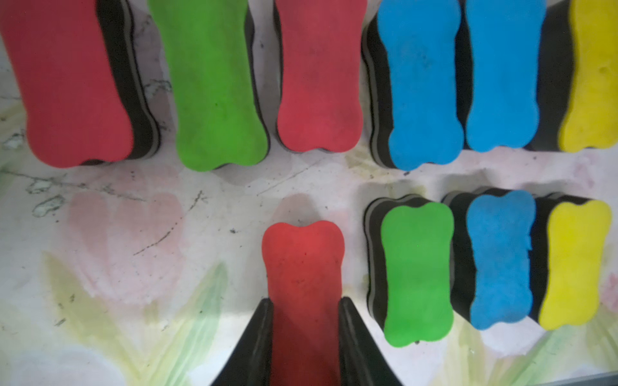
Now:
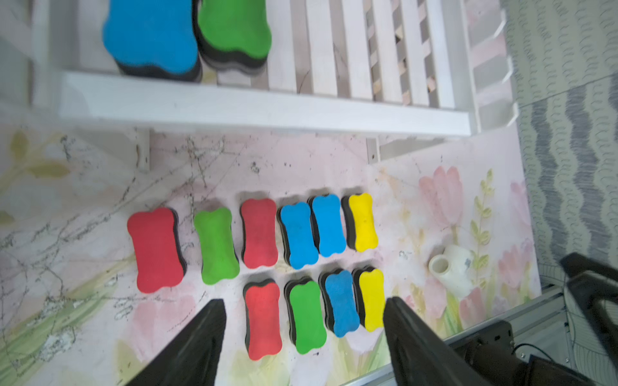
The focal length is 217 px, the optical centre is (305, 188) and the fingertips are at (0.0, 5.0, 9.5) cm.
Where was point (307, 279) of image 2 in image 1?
[419, 200]
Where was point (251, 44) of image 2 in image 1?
out of view
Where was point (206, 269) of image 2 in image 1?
[186, 132]
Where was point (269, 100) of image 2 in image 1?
out of view
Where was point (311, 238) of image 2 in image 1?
[452, 97]
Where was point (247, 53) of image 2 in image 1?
out of view
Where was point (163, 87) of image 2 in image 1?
out of view
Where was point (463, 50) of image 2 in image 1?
out of view
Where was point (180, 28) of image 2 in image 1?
out of view
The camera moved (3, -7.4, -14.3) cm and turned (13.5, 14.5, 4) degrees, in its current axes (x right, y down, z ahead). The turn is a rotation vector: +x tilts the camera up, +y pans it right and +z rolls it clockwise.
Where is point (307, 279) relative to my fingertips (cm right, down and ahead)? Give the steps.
In image 1: (419, 200)
Lens distortion: small
With the camera's turn undone = (419, 200) rotated by (-13.5, -14.5, -4) degrees = (361, 244)
Parallax in x = 361 - 307 = 54 px
Pixels from centre = 361 - 305 = 56 px
Depth = (focal length × move right - pixels from centre × move ahead) / parallax = (217 × 3 - 56 × (-14.3)) / 54 = (651 - (-800.8)) / 54 = 1451.8 / 54 = 26.9 cm
Right of the camera ≈ 0.2 cm
Down from the camera ≈ 10.6 cm
Offset = (right, down, depth) - fingertips = (0.2, 10.6, 26.9) - (0.0, 5.0, 9.5) = (0.2, 5.6, 17.4) cm
If I closed now, would that point be between the fingertips? no
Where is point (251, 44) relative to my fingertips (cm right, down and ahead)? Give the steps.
In image 1: out of view, so can't triangulate
Estimated depth ≈ 11.7 cm
Right of the camera ≈ -2.9 cm
Down from the camera ≈ -7.3 cm
Offset = (right, down, depth) - fingertips = (-2.9, -7.3, 11.7) - (0.0, 5.0, 9.5) = (-2.9, -12.3, 2.2) cm
If I closed now, would that point be between the fingertips? no
